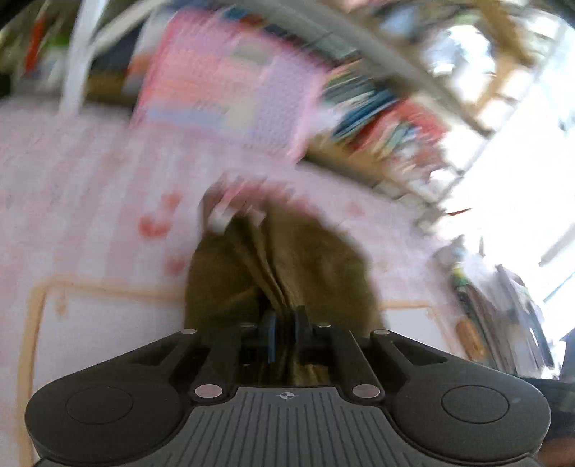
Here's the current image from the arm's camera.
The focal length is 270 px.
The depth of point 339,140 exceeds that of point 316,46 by 7 inches.
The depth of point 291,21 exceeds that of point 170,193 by 2 inches.
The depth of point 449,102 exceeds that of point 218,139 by 5 inches.
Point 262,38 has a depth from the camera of 14 inches.
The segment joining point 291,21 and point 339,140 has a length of 12 inches.
